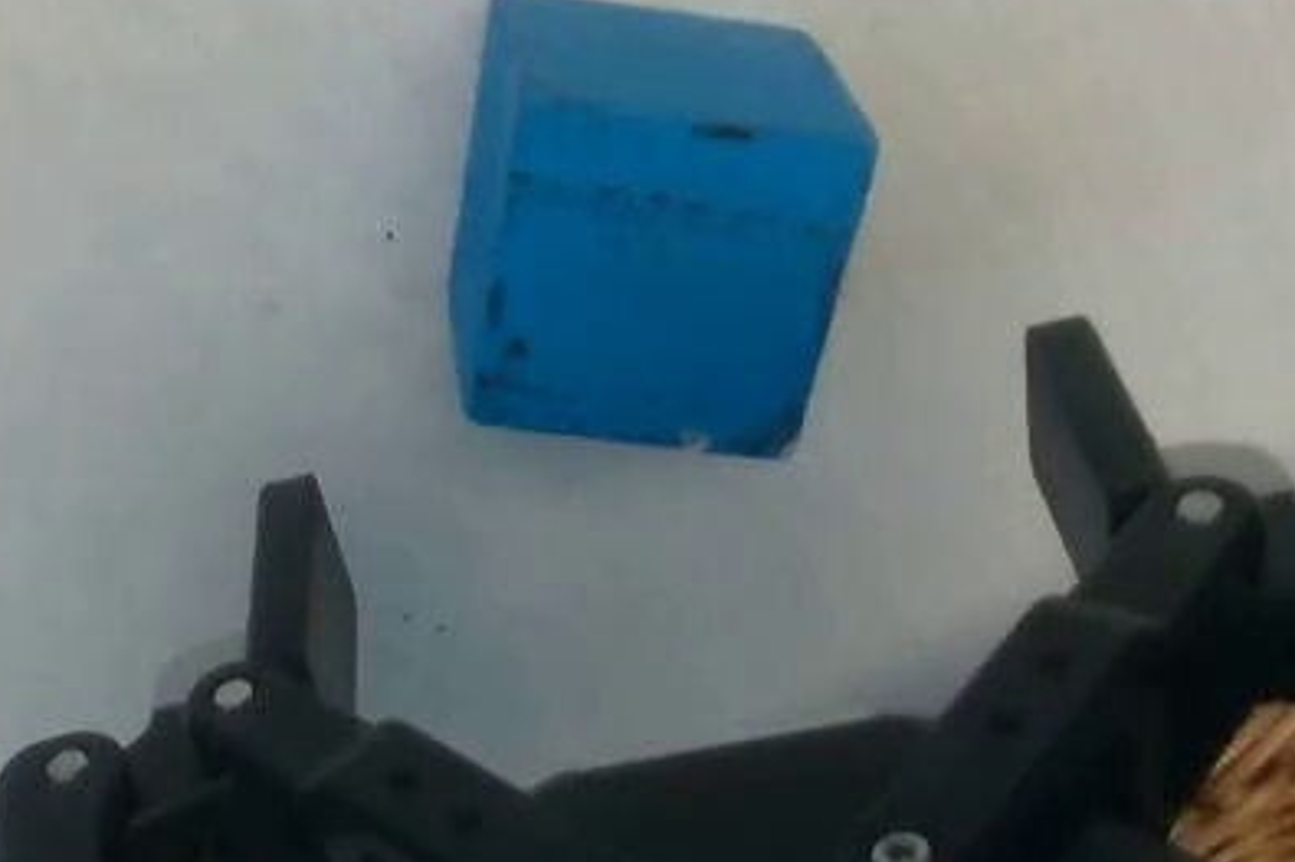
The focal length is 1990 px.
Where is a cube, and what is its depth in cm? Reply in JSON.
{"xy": [657, 221], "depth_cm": 27.1}
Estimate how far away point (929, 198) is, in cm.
32.4
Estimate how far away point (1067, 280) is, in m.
0.332
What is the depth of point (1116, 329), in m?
0.338
